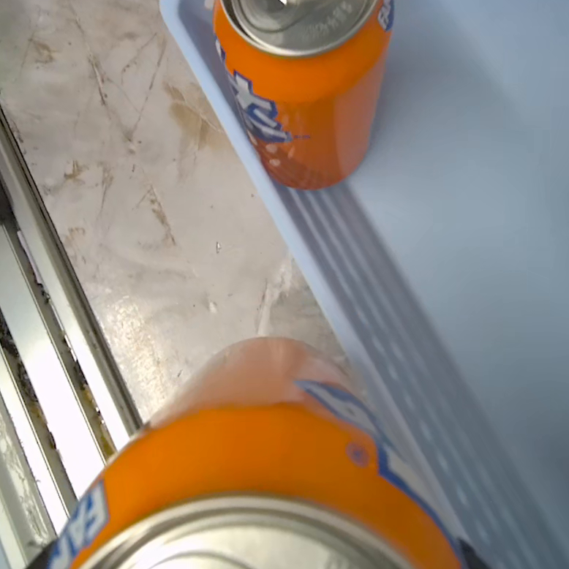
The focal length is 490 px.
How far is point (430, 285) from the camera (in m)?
0.252
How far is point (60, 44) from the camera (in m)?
0.308
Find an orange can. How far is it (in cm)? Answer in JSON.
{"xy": [305, 8], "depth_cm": 16.1}
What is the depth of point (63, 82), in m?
0.304
